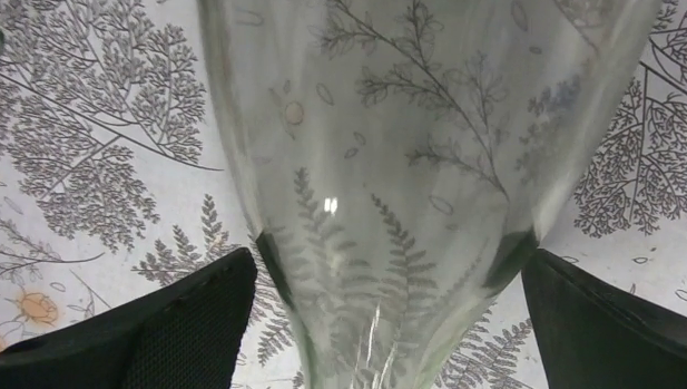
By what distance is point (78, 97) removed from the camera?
0.178m

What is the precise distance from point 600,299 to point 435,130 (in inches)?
2.66

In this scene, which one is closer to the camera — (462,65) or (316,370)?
(462,65)

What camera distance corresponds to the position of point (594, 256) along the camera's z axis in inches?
5.69

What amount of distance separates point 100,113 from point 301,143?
0.075 m

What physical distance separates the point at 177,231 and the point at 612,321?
15.4 centimetres

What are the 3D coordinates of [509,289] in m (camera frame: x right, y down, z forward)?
(0.056, 0.032, 0.158)

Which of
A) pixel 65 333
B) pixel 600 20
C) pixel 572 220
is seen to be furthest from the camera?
pixel 572 220

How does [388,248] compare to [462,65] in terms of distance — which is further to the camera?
[388,248]

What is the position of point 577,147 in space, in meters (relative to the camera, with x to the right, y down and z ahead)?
(0.068, -0.014, 0.134)

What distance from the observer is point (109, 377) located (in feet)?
0.248

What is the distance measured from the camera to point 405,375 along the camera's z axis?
17.6 centimetres

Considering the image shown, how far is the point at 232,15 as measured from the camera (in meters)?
0.148

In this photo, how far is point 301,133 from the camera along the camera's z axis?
0.156 metres

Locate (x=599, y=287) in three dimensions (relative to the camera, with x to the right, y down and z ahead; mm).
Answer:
(59, 21, 104)

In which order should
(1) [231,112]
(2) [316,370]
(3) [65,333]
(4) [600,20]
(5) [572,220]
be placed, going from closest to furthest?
(3) [65,333]
(4) [600,20]
(5) [572,220]
(1) [231,112]
(2) [316,370]

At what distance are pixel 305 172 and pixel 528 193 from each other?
0.234ft

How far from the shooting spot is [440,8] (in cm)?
13.0

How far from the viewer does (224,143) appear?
16.8 cm

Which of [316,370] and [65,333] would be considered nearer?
[65,333]

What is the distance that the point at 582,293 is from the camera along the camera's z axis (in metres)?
0.100

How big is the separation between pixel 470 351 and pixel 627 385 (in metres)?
0.097

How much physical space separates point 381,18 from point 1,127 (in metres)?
0.153
